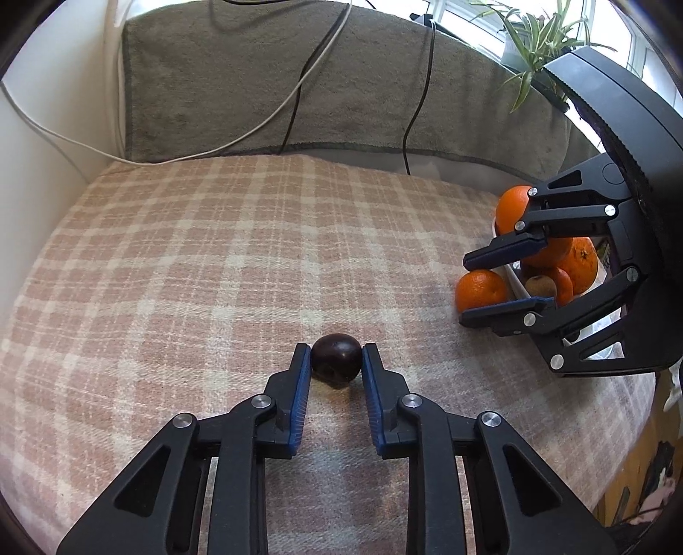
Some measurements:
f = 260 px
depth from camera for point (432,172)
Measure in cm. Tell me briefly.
32.9 cm, roughly.
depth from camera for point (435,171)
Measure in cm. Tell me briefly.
33.0 cm, roughly.
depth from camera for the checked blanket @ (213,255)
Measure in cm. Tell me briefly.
15.7 cm, roughly.
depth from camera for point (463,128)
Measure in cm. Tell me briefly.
27.4 cm, roughly.
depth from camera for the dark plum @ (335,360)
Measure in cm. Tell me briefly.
11.3 cm, roughly.
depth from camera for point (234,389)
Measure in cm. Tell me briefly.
10.8 cm, roughly.
